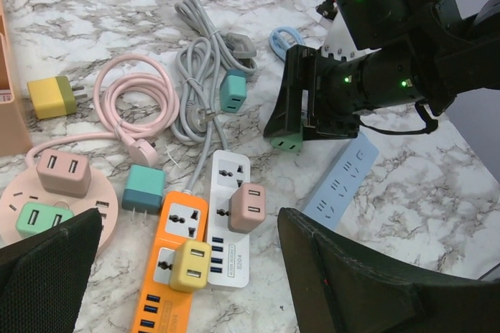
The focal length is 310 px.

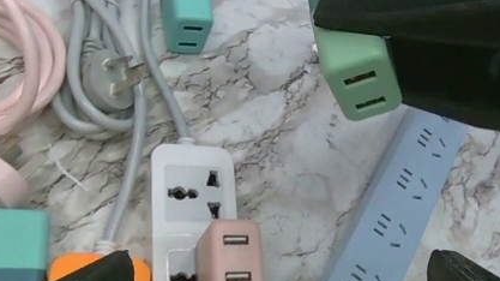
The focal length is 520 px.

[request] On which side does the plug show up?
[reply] right
